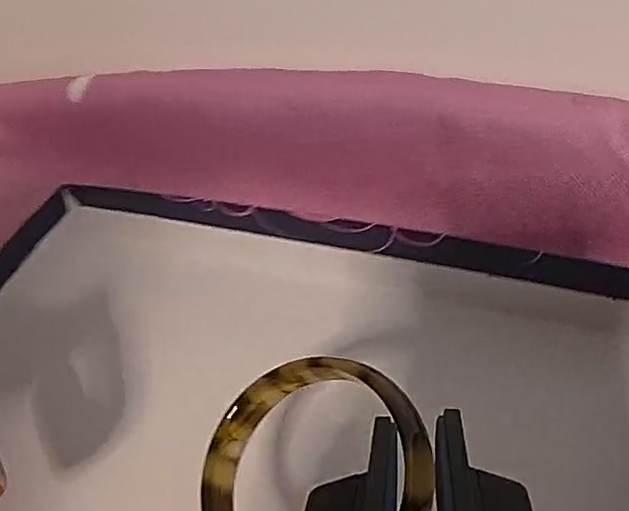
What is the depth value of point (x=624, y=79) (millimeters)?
208
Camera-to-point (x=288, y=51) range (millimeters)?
289
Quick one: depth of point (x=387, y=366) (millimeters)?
198
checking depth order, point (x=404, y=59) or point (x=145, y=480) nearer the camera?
point (x=145, y=480)
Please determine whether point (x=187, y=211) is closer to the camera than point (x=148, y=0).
yes
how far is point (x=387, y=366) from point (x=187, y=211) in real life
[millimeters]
113
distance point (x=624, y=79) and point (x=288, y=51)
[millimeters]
161
